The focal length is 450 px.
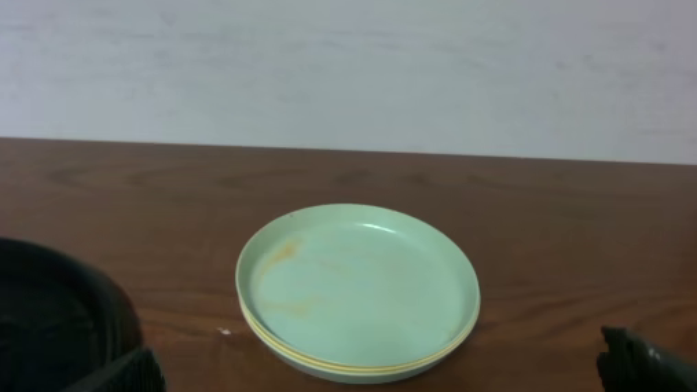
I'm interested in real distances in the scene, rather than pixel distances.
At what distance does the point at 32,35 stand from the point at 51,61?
0.032m

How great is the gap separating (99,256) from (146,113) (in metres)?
0.255

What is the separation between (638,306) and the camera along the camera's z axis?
35.1 centimetres

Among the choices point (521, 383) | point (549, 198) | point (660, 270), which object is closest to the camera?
point (521, 383)

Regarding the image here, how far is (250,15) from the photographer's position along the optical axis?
525 millimetres

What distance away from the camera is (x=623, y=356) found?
7.7 cm

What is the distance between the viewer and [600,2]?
20.11 inches

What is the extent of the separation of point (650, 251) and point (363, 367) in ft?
1.083

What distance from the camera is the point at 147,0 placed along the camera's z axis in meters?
0.519

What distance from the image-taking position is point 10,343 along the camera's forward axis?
0.300 meters

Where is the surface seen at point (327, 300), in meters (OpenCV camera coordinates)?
(-0.015, 0.080, 0.337)

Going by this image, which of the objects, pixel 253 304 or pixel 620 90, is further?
pixel 620 90

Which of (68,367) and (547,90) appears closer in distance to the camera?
(68,367)

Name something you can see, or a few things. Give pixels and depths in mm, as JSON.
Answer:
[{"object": "plates", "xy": [358, 290], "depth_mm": 348}]

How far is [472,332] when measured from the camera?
1.055ft

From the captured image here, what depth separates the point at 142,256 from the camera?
39.2 cm

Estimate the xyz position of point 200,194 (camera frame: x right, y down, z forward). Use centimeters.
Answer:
(-15.9, -0.1, 48.9)

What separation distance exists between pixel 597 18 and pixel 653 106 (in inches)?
5.91
